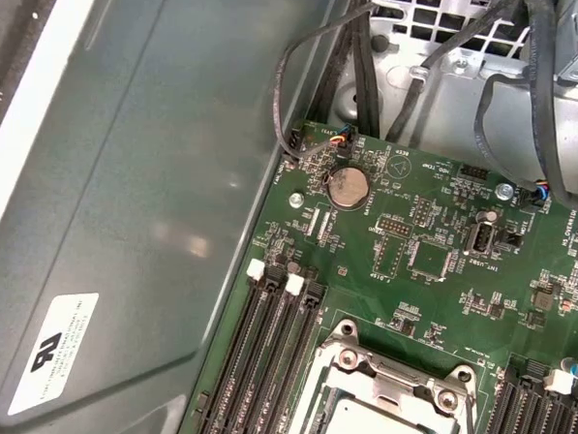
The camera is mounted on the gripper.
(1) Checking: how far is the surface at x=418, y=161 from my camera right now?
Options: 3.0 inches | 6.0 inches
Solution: 6.0 inches
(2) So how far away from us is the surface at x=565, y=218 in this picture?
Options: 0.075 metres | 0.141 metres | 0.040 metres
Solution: 0.141 metres
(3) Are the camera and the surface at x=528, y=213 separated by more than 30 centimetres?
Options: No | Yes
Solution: No
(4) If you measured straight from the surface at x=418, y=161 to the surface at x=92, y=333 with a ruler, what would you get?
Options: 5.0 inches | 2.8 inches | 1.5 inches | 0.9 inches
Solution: 5.0 inches
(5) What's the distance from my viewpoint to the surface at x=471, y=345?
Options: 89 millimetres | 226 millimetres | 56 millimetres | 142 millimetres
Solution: 142 millimetres
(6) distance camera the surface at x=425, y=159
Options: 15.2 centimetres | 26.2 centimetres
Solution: 15.2 centimetres
